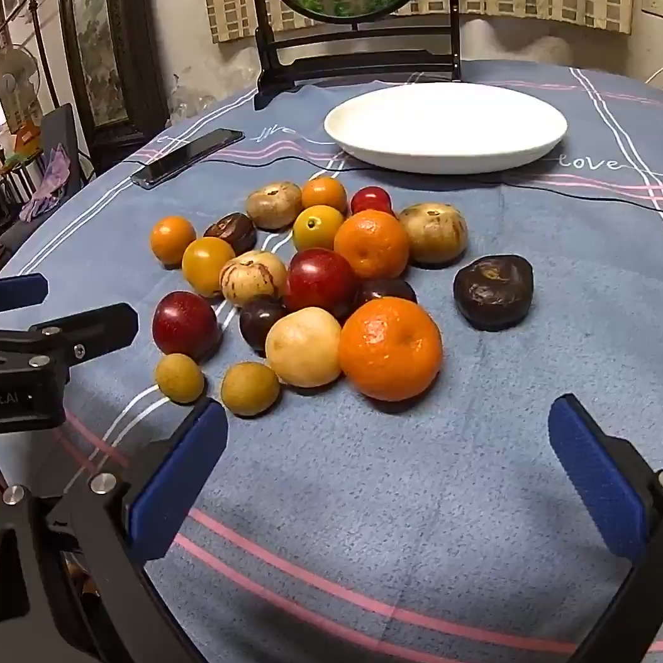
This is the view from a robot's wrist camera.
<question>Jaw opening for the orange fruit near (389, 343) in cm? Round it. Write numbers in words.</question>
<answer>Four centimetres.</answer>
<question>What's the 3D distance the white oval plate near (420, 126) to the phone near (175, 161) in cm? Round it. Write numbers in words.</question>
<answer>Thirty-two centimetres.</answer>
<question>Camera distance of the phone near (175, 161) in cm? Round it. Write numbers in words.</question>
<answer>Forty-three centimetres.</answer>
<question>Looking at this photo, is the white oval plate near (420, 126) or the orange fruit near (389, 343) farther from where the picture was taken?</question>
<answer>The white oval plate.</answer>
